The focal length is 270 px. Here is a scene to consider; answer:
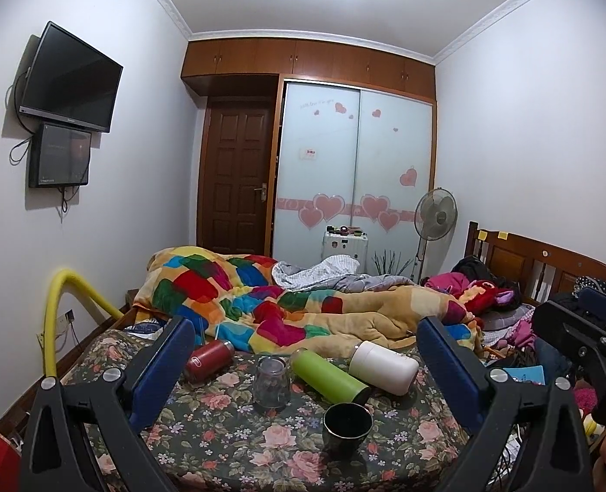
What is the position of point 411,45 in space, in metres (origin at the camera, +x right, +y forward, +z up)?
(1.055, 1.890, 1.955)

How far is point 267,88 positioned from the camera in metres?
2.439

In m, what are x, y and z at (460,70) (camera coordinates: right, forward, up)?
(1.368, 1.630, 1.524)

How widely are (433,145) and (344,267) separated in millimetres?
1835

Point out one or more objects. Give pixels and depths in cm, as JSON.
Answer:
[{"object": "floral bedspread", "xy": [227, 453], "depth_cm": 31.3}, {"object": "wardrobe", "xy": [353, 168], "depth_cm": 231.5}]

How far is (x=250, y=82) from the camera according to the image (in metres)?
2.274

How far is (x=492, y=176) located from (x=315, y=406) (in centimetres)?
179.4

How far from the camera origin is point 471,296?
1.082 m

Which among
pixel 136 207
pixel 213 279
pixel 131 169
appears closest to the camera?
pixel 213 279

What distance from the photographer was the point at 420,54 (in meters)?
2.012

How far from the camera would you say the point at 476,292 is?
1076mm

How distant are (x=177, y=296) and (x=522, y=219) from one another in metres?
1.778

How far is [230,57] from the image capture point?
201.5cm

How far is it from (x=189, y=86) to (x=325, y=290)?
257.5 cm

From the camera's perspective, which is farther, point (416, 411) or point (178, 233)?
point (178, 233)

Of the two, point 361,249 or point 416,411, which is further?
point 361,249

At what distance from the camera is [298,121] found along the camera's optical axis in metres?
2.224

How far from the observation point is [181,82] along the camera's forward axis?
6.796 feet
